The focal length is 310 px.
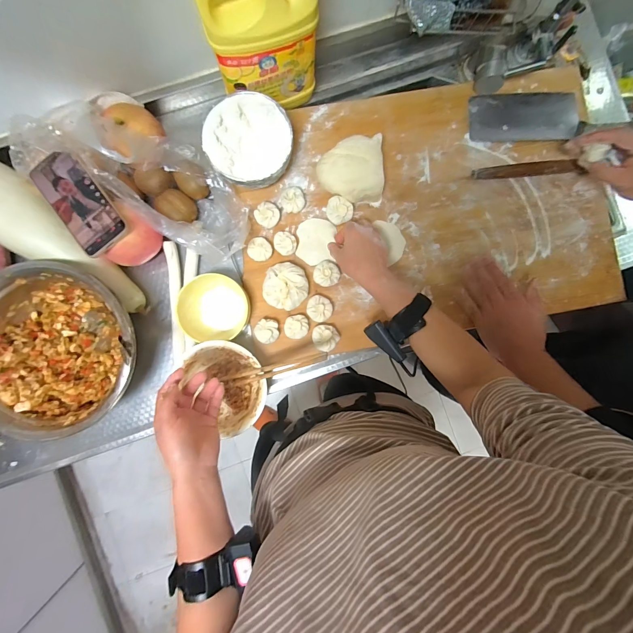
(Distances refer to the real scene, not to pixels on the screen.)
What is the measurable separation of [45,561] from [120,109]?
1477mm

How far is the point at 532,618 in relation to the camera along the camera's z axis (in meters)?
0.163

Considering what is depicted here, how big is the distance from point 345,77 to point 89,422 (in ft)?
2.374

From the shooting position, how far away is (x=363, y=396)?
500 millimetres

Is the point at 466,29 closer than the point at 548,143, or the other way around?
the point at 466,29

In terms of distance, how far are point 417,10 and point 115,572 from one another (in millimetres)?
2095

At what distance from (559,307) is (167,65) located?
846mm

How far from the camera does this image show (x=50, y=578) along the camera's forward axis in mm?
1096

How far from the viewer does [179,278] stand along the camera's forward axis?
543mm

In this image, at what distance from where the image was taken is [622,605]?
0.494ft

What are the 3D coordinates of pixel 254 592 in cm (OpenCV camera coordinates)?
(-5.0, 22.4, 25.3)

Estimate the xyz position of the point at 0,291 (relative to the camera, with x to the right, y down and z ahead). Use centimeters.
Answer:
(-47.2, -3.8, 46.8)

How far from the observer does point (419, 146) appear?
0.556m

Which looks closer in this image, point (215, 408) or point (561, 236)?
point (215, 408)

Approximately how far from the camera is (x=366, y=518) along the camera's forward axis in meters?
0.257

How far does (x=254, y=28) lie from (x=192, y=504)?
0.572 meters

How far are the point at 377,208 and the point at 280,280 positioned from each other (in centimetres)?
21.9

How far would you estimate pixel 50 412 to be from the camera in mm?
493

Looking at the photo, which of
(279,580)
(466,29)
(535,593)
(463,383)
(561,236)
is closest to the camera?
(535,593)

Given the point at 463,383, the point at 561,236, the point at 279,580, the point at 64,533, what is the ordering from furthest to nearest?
1. the point at 64,533
2. the point at 561,236
3. the point at 463,383
4. the point at 279,580

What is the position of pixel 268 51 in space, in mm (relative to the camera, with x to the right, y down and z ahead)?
(-65, -358, 421)

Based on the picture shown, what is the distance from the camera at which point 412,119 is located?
0.557 metres

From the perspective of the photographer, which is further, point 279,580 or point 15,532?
point 15,532
